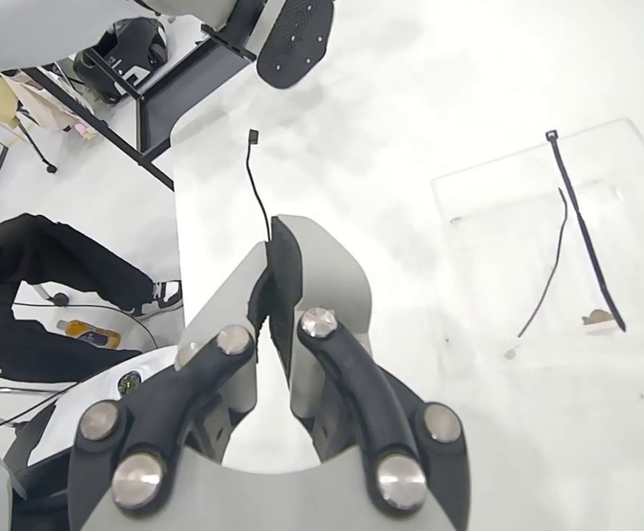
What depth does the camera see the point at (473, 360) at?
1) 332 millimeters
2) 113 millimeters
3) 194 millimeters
3
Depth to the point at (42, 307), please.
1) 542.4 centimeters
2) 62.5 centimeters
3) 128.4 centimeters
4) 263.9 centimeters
3
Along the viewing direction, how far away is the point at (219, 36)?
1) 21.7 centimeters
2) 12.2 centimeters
1
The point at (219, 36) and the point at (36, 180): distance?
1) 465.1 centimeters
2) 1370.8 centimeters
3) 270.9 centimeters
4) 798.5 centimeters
3
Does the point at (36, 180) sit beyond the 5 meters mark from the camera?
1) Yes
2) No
2
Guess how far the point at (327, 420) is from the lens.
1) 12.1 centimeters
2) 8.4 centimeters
2
